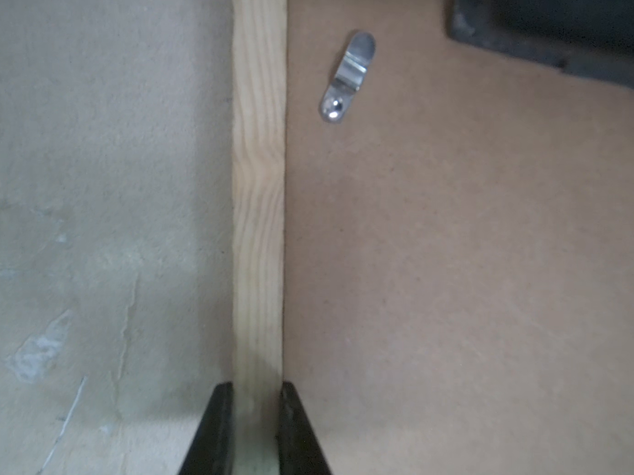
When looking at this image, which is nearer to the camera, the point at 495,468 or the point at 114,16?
the point at 114,16

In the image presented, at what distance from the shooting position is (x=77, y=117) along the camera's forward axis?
80 mm

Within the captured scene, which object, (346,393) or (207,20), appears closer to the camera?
(207,20)

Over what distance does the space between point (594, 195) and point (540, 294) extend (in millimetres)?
32

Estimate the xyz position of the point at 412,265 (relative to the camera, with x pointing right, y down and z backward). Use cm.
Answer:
(2.8, 0.8, -10.4)

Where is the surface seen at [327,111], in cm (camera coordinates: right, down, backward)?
(0.2, -3.4, -9.0)

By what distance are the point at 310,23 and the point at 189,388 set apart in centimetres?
11.4

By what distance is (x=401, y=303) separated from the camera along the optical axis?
10.5cm

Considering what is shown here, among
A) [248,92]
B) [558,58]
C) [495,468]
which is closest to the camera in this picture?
[248,92]

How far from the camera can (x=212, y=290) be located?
0.316 ft

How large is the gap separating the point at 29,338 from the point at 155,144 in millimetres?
74

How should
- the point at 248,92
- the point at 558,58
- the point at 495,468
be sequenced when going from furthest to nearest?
1. the point at 495,468
2. the point at 558,58
3. the point at 248,92

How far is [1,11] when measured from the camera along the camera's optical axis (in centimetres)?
7.1

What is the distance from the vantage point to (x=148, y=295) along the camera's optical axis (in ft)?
0.30

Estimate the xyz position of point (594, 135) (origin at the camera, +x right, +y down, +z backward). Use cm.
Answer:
(8.1, -2.9, -11.0)

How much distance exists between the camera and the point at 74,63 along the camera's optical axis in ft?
0.25

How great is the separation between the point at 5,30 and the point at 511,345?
0.598ft

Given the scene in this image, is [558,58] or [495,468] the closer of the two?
[558,58]

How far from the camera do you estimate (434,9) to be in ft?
0.31

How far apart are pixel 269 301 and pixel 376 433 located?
0.197 ft

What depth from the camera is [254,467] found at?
8.4 cm

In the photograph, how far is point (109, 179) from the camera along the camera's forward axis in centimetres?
8.4

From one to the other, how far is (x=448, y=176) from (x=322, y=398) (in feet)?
0.25
